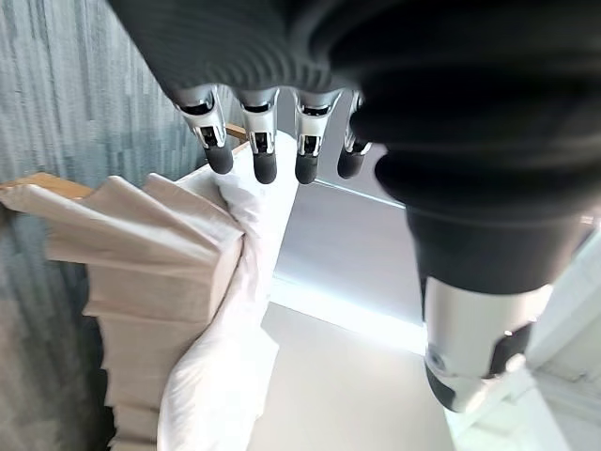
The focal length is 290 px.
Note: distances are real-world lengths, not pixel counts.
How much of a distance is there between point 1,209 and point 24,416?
0.671 meters

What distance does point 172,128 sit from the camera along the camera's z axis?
1083mm

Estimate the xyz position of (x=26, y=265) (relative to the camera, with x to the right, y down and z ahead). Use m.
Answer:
(-0.669, 0.058, 0.700)

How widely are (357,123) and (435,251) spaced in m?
0.036

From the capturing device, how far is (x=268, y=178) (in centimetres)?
16.8

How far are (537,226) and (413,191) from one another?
24 millimetres

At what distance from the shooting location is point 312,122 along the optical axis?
0.134 metres

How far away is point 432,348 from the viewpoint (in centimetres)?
8.9

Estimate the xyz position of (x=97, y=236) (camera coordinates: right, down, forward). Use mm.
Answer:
(-393, -9, 554)

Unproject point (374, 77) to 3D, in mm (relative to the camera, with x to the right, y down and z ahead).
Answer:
(13, -32, 57)

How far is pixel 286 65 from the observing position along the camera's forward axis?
69 mm

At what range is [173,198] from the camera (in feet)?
2.221

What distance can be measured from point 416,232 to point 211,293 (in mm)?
606

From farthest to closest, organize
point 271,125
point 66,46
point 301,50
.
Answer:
point 66,46, point 271,125, point 301,50

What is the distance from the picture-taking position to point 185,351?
710 mm

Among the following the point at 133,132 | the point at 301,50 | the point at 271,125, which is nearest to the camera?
the point at 301,50

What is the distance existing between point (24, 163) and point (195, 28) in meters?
0.796

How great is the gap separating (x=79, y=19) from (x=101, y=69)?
116 mm

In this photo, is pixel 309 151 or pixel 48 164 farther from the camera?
pixel 48 164

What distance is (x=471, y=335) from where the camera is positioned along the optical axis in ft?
0.246

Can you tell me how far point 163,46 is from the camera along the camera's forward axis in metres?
0.071

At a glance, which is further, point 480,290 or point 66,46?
point 66,46

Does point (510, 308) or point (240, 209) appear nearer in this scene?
point (510, 308)
